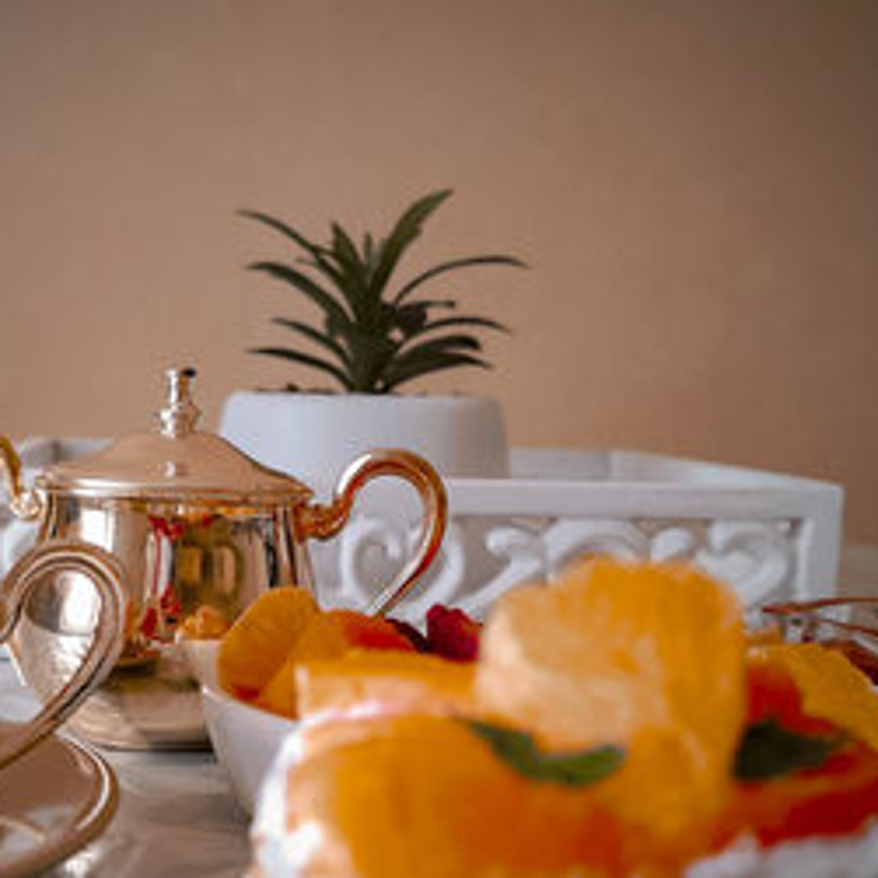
Input: Sanity check: how long is the teapot lid at (176, 463) really? (in centimetres)
Output: It comes to about 7.1 centimetres.
Input: Of the silver teapot at (183, 557) and the pierced white basket at (522, 529), which has the smaller depth?
Output: Looks like the silver teapot.
Input: If you measured straight from the silver teapot at (183, 557) to the pierced white basket at (522, 529) with a ruler, what would you get? (in centimetres)
Output: roughly 19.2 centimetres
